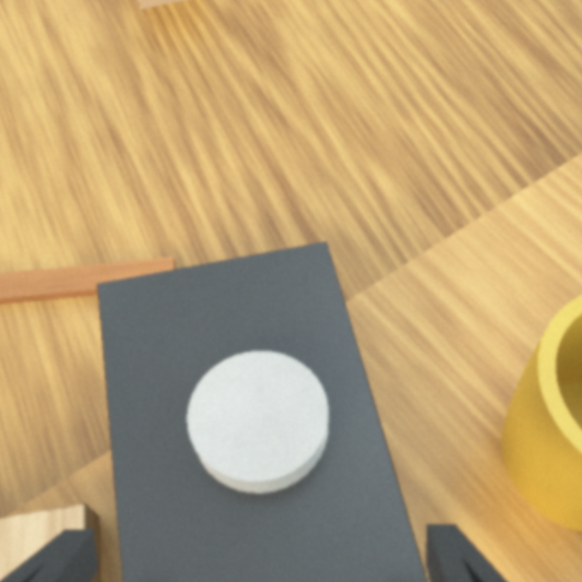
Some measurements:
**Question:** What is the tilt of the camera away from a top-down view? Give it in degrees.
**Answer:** approx. 34 degrees

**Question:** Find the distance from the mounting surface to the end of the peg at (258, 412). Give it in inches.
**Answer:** approx. 0.3 inches

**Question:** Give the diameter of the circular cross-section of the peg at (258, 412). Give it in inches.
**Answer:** approx. 1.1 inches

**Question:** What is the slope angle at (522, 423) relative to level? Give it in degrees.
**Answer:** approx. 88 degrees

